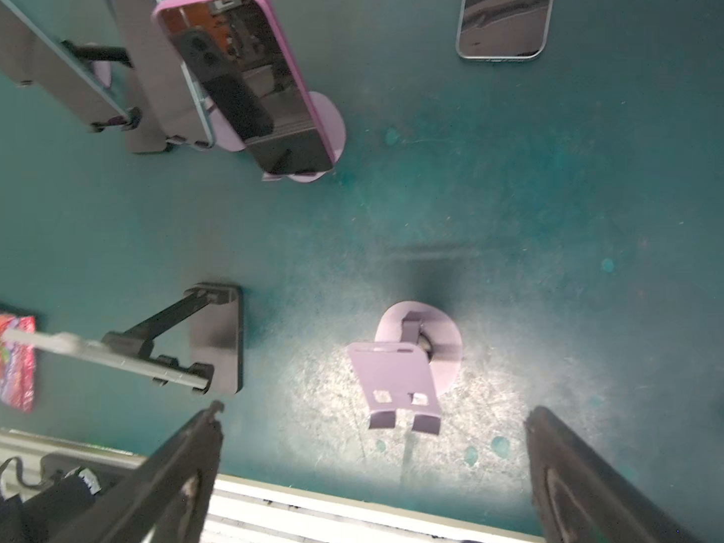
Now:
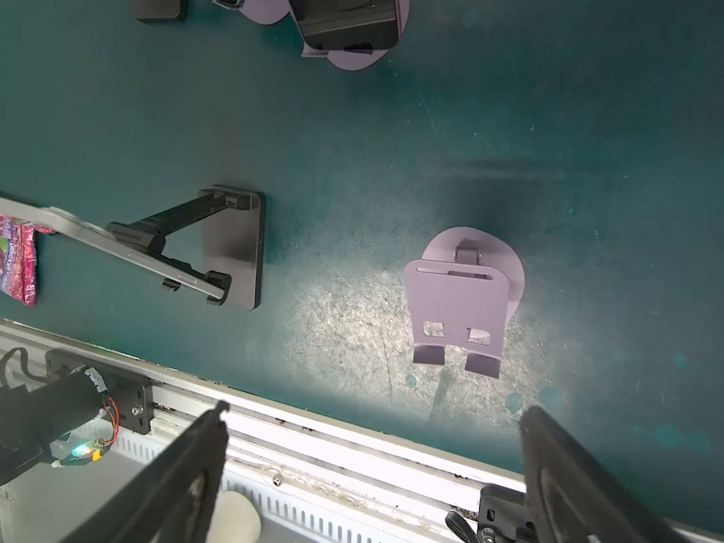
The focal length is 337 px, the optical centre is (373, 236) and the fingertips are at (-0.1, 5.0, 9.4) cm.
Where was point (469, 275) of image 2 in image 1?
[395, 350]
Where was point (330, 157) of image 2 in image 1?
[294, 252]
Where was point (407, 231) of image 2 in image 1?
[362, 309]
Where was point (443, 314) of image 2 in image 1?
[386, 383]
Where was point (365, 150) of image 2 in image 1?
[322, 244]
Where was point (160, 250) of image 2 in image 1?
[148, 353]
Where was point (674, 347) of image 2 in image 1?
[590, 388]
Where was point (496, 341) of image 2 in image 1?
[434, 402]
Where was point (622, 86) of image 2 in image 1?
[509, 181]
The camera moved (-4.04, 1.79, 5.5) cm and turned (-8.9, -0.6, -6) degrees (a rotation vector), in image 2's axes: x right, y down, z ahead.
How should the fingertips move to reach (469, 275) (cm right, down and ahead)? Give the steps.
In image 1: (395, 350)
Lens distortion: small
Without the rotation = (395, 350) rotated by (8.9, 0.6, 6) degrees = (389, 296)
Parallax in x = 389 - 469 = -80 px
Pixels from centre = 389 - 373 = 16 px
Depth = (focal length * move right - pixels from centre * move ahead) / parallax = (337 * (-4.04) - 16 * 5.5) / (-80) = (-1361.48 - 88) / (-80) = -1449.48 / (-80) = 18.1 cm
Right of the camera = (x - centre x) * depth / focal length = (469 - 373) * 18.1 / 337 = 5.2 cm
Down from the camera = (y - centre y) * depth / focal length = (275 - 236) * 18.1 / 337 = 2.1 cm
From the fingertips = (right, down, depth) - fingertips = (5.2, 2.1, 18.1) - (-0.1, 5.0, 9.4) = (5.3, -2.9, 8.7) cm
Would the fingertips close on that exact spot? no
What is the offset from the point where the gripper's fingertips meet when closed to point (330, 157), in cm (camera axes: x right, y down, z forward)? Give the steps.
In image 1: (294, 252)
Lens distortion: small, but non-square pixels can throw off triangulation
Depth by eye ≈ 30.3 cm
Right of the camera ≈ -3.9 cm
Down from the camera ≈ -6.7 cm
From the fingertips = (right, down, depth) - fingertips = (-3.9, -6.7, 30.3) - (-0.1, 5.0, 9.4) = (-3.8, -11.7, 20.9) cm
Would the fingertips close on that exact spot? no
